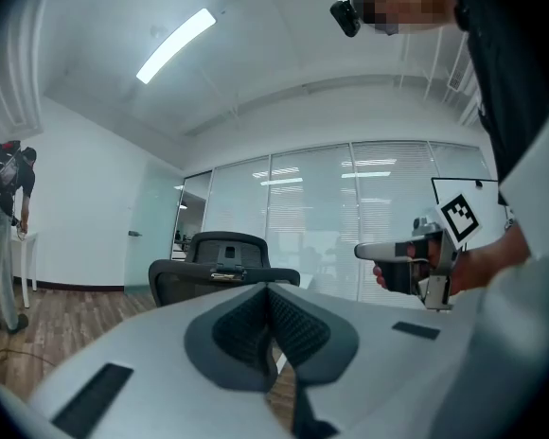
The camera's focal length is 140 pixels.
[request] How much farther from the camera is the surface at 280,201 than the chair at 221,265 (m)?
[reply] 1.41
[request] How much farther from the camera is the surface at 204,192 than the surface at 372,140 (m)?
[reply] 0.95
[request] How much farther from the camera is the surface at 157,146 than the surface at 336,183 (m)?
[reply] 0.42
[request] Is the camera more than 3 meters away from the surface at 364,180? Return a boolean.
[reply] False
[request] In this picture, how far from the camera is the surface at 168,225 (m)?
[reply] 2.35
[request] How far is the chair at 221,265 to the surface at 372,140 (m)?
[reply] 2.07
